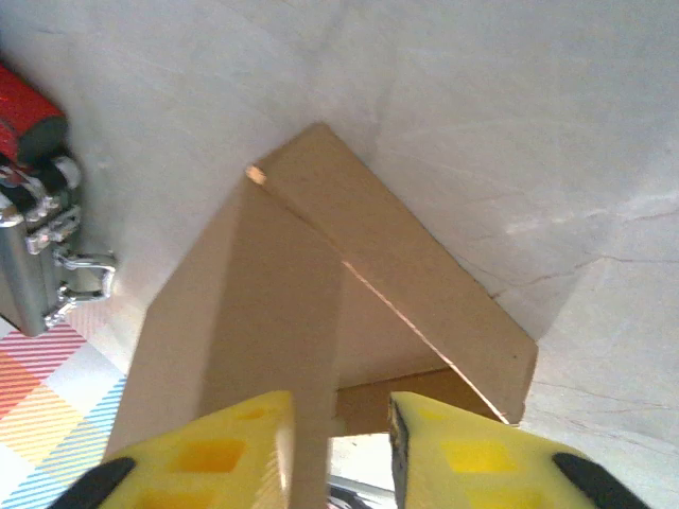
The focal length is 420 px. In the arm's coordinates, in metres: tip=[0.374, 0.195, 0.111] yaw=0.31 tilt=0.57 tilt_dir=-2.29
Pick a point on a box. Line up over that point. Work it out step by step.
Box: at (314, 291)
Going straight down, the gripper lands at: (463, 193)
Error right in the picture ~ -0.032 m
Error up in the picture ~ -0.014 m
Picture right, in the arm's axes = (cos(yaw), sin(yaw)) = (cos(0.31), sin(0.31)) = (0.952, 0.305)
Picture up, in the arm's axes = (-sin(yaw), cos(yaw)) = (-0.305, 0.952)
Move = error right * picture right + error up * picture up = -0.032 * (0.952, 0.305) + (-0.014) * (-0.305, 0.952) = (-0.026, -0.023) m
Goal = tip + move = (0.374, 0.195) + (-0.026, -0.023) = (0.348, 0.172) m
Length of the move = sqrt((-0.026)**2 + (-0.023)**2) = 0.035 m
Lined up before the move (within 0.02 m)? 0.035 >= 0.02, so no
